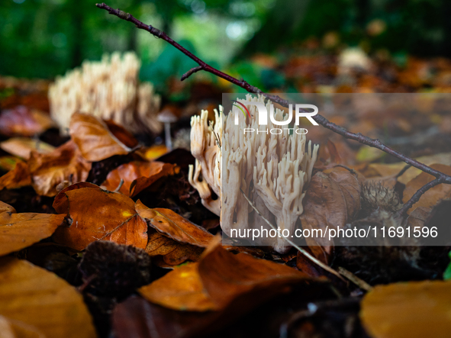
Edge to edge, the branching white mushroom at pixel (250, 170) spans 0.081 meters.
Taking its longest dimension, the dry beech leaf at pixel (221, 281) measures about 0.077 meters.
The branching white mushroom at pixel (250, 170) lies at roughly 0.227 meters from the camera.
